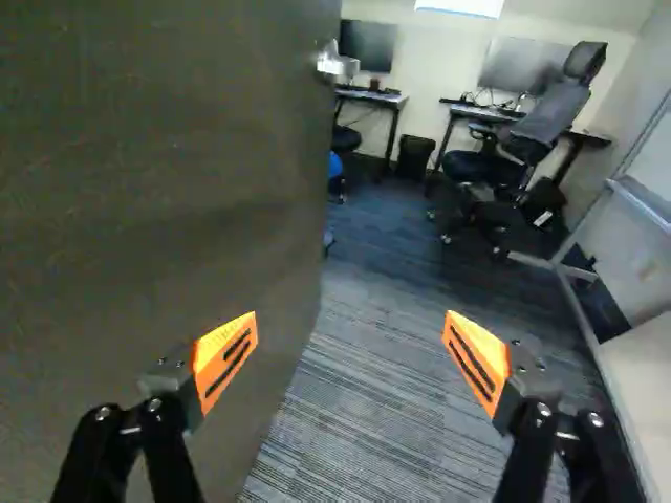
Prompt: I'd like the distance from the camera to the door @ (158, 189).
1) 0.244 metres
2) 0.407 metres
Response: 1)

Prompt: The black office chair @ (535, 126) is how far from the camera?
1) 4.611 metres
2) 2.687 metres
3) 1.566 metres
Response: 3)

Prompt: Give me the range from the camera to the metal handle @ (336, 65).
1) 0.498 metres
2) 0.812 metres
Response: 1)

